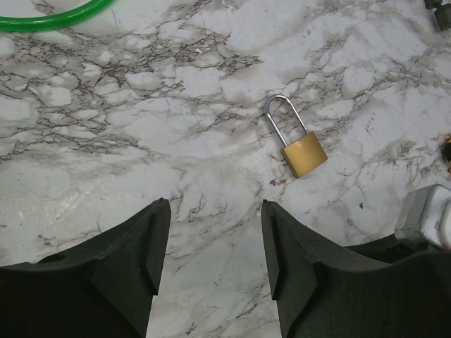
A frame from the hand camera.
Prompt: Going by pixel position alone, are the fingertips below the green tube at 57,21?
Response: yes

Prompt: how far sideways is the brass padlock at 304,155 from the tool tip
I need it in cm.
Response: 11.0 right

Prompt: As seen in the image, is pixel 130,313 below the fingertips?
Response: yes

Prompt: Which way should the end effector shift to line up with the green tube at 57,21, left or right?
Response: left

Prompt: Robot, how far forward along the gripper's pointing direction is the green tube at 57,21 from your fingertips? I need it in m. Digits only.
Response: 0.234

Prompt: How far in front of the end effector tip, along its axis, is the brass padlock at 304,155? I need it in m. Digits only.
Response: 0.173

